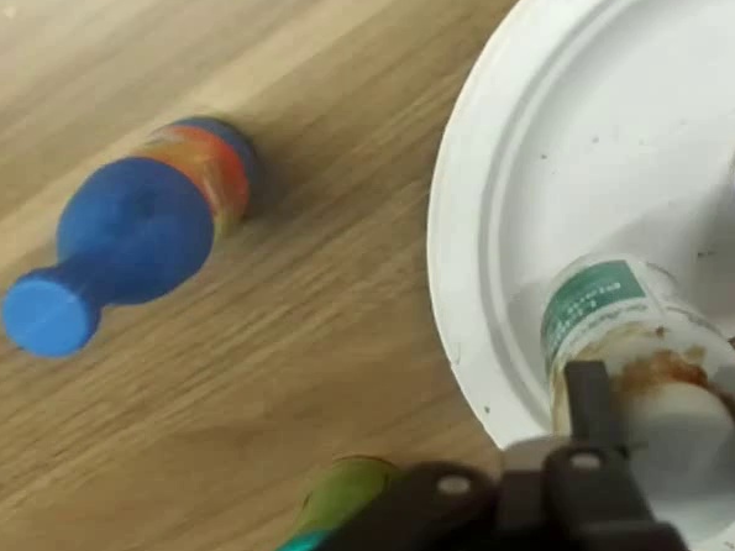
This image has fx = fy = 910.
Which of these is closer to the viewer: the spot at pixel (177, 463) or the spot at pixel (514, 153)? the spot at pixel (514, 153)
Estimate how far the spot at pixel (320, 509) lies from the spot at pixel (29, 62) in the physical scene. around 0.158 m
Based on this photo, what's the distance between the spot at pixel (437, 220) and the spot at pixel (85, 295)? around 0.110 m
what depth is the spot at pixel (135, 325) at around 0.311 m
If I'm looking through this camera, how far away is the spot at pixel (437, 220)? around 0.265 m
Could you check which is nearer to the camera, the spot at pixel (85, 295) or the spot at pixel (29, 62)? the spot at pixel (85, 295)
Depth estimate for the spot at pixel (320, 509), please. around 0.290 m
